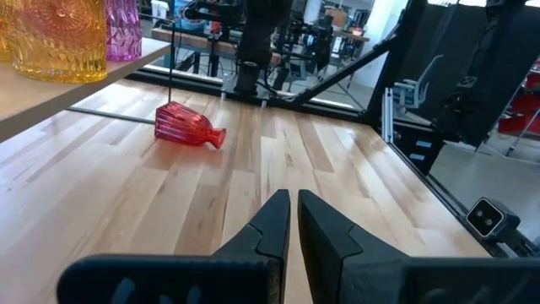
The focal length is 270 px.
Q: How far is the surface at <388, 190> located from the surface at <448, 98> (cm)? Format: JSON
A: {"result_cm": 50.8}
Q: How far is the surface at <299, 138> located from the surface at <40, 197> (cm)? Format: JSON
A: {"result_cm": 43.4}
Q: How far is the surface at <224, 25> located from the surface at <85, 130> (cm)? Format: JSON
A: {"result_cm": 154.5}
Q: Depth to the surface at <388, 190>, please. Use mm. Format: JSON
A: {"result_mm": 468}
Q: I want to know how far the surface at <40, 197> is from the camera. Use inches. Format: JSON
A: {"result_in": 11.5}
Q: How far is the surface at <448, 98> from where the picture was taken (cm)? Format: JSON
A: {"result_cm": 79.3}
